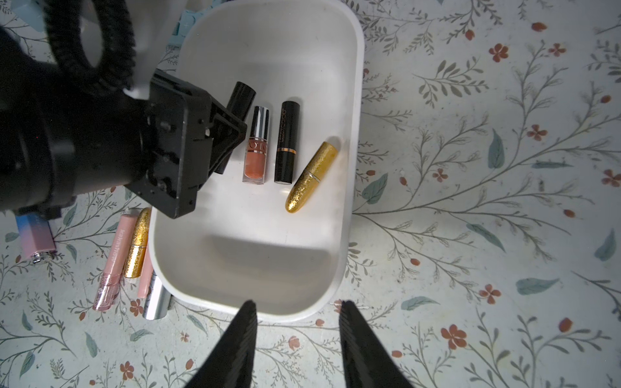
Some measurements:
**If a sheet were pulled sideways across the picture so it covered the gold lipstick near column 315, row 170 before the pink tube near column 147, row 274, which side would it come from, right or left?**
right

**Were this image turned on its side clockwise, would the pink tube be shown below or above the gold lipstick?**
above

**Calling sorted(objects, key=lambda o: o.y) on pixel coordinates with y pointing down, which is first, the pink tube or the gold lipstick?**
the gold lipstick

